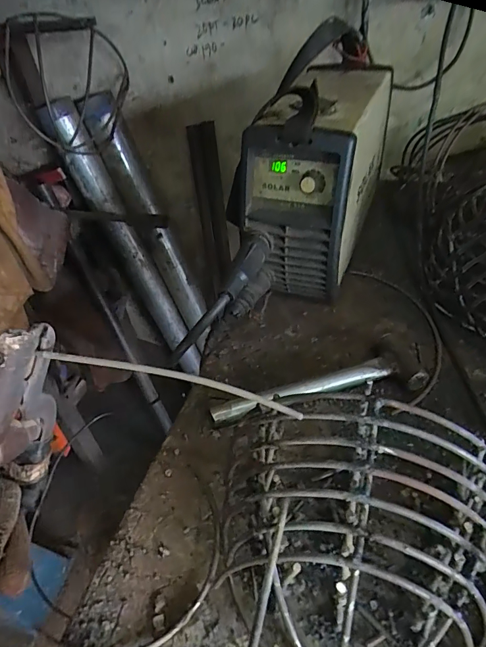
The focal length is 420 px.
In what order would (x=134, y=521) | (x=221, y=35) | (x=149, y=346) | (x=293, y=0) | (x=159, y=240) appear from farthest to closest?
(x=149, y=346)
(x=159, y=240)
(x=221, y=35)
(x=293, y=0)
(x=134, y=521)

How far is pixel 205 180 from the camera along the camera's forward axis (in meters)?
1.018

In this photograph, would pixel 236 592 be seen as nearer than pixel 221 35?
Yes

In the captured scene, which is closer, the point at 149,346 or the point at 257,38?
the point at 257,38

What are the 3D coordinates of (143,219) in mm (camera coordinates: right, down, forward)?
(-242, -252, 1019)

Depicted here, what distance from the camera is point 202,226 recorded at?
1147 mm

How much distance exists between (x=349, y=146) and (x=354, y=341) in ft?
0.775

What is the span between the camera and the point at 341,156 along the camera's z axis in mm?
455

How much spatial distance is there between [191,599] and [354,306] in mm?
396

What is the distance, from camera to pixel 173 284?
1.148 metres

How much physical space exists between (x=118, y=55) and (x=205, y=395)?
0.745 m

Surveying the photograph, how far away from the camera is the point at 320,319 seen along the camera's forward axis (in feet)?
1.901

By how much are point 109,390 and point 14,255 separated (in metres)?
0.612

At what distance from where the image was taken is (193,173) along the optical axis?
3.424ft

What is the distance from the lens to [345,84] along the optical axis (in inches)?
24.07

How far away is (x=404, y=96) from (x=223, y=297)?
0.604m

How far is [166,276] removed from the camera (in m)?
1.136

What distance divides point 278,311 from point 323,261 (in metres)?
0.112

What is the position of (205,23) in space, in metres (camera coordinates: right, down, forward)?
(-0.070, -0.568, 0.793)

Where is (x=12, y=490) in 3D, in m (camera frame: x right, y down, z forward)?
(-0.166, 0.120, 0.302)

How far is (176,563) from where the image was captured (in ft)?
1.180

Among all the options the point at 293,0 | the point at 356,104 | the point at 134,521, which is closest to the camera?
the point at 134,521

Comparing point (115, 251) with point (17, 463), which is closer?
point (17, 463)
